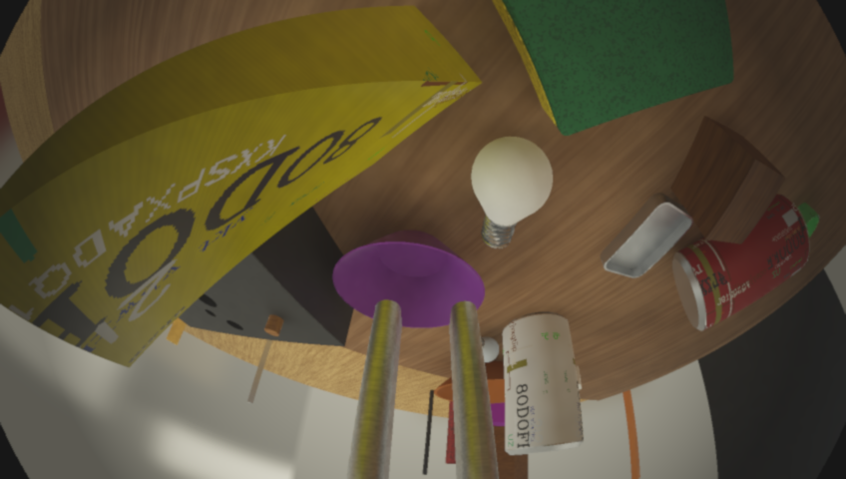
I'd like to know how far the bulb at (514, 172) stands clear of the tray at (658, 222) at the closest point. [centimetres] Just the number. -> 8.1
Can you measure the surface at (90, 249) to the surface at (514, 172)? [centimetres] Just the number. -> 11.2
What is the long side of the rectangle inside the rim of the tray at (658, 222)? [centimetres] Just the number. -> 6.5
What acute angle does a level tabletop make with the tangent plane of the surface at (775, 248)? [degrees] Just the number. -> 59
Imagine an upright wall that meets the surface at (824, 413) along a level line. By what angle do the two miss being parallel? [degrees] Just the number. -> 0
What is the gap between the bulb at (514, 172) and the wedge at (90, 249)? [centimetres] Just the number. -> 2.4
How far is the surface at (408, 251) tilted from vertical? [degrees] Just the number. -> 90
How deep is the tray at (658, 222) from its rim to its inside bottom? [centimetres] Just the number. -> 0.8
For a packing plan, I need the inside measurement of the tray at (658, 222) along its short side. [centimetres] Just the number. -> 4.4
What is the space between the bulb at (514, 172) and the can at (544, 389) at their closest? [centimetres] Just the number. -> 11.8
